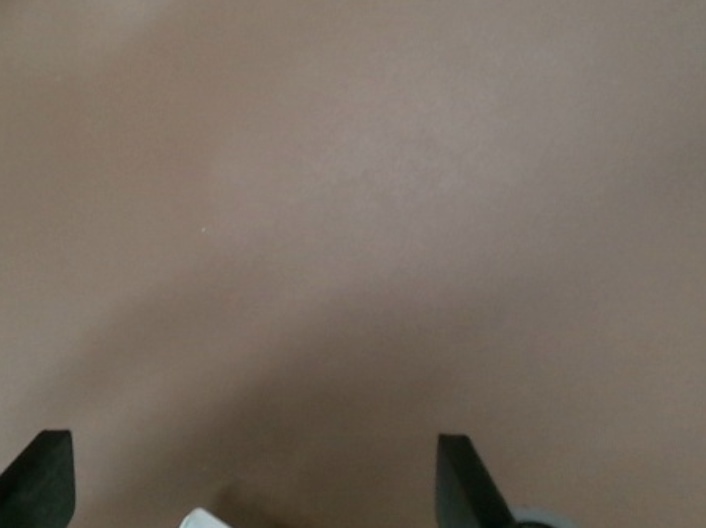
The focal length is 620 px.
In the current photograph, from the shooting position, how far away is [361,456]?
0.431 meters

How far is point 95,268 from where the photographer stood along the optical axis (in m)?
0.436

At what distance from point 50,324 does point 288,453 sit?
0.197 m

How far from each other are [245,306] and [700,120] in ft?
1.062

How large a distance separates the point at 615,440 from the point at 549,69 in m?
0.246

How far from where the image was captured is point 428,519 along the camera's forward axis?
42.9cm

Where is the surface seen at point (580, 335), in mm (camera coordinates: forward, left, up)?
(420, -147, -46)

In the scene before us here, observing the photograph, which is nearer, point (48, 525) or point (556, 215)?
point (48, 525)

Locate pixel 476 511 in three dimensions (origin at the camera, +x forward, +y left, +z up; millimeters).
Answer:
(120, -23, -46)

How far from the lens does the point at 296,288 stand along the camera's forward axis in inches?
16.90

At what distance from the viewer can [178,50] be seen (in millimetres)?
428

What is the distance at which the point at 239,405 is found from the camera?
1.424 feet

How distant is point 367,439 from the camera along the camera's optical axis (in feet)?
1.410

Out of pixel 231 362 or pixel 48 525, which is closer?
pixel 48 525

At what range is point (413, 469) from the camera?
0.429m

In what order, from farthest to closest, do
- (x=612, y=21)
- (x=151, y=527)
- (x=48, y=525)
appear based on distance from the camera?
(x=151, y=527)
(x=612, y=21)
(x=48, y=525)

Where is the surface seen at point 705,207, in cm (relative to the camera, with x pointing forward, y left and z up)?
(41.3, -22.5, 3.7)

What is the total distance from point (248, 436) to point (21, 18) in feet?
1.151

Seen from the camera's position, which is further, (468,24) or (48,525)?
(468,24)

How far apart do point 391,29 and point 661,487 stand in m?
0.348

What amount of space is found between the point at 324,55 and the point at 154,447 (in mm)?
302

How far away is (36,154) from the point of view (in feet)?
1.431

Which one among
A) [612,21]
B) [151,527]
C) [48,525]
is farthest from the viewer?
[151,527]
